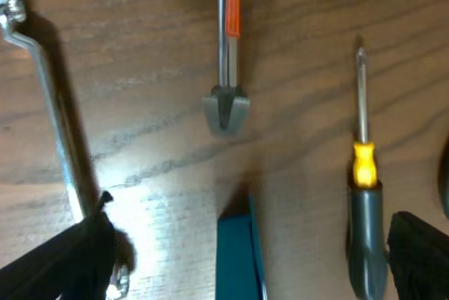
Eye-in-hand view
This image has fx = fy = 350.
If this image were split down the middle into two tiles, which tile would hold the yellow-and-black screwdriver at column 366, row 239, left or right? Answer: right
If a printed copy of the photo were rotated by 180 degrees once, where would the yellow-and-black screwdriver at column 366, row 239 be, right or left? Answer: left
